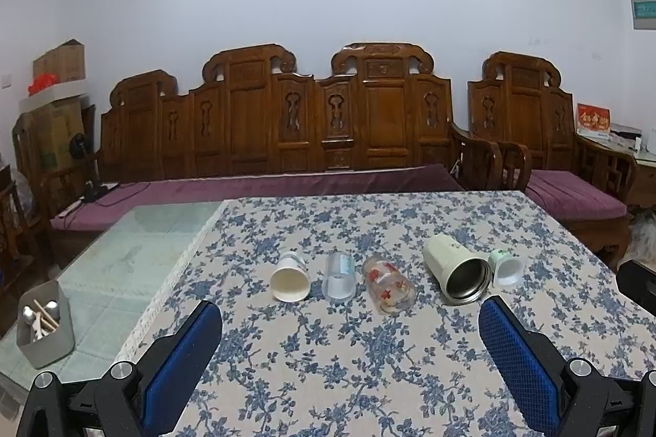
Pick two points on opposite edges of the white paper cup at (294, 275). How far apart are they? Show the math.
Real size ≈ 7.0 cm
Endpoints: (269, 282), (308, 272)
Apparent size = √((308 - 269)² + (282 - 272)²) = 40 px
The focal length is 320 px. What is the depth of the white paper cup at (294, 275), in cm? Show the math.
Distance = focal length · real size / apparent size = 320 · 7.0 / 40 = 56.0 cm
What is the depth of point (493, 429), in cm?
29.7
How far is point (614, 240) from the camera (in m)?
1.127
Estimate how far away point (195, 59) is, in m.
1.493
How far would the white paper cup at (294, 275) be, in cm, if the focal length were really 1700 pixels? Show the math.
Distance = focal length · real size / apparent size = 1700 · 7.0 / 40 = 297.5 cm
